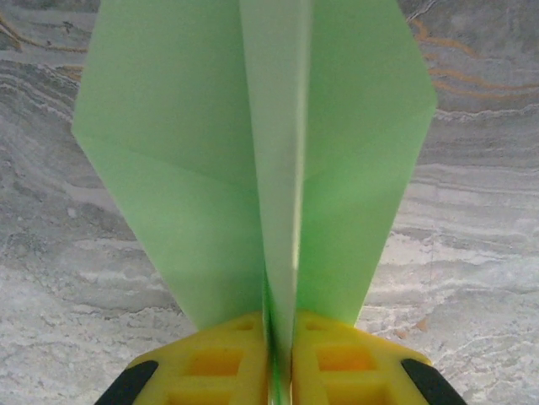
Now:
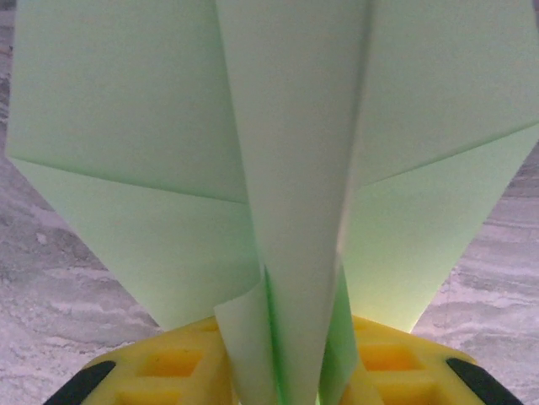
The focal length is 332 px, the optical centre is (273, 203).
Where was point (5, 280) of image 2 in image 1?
[37, 252]
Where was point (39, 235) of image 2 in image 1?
[69, 210]
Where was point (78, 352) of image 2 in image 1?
[103, 318]
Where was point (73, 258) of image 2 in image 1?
[100, 230]
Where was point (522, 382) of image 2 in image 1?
[498, 332]
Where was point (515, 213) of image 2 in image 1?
[485, 180]
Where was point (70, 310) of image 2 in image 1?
[96, 279]
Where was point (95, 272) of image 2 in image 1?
[120, 243]
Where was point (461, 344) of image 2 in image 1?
[445, 299]
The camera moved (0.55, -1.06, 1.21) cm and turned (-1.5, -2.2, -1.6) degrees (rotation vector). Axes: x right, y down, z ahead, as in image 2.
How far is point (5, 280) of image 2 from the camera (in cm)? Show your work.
In image 1: (37, 252)
Lens distortion: small
Without the rotation = (37, 252) rotated by (1.5, 2.2, 1.6) degrees = (55, 236)
Disparity in x = 55 − 5 = 50 px
Pixels from centre = 55 − 273 = -218 px
Depth = (focal length × move right − pixels from centre × move ahead) / disparity = (332 × 0.55 − (-218) × 1.21) / 50 = (182.6 − (-263.78)) / 50 = 446.38 / 50 = 8.9 cm
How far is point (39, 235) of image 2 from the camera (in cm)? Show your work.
In image 1: (69, 210)
Lens distortion: small
Without the rotation = (69, 210) rotated by (1.5, 2.2, 1.6) degrees = (86, 196)
Disparity in x = 86 − 39 = 47 px
Pixels from centre = 86 − 273 = -187 px
Depth = (focal length × move right − pixels from centre × move ahead) / disparity = (332 × 0.55 − (-187) × 1.21) / 47 = (182.6 − (-226.27)) / 47 = 408.87 / 47 = 8.7 cm
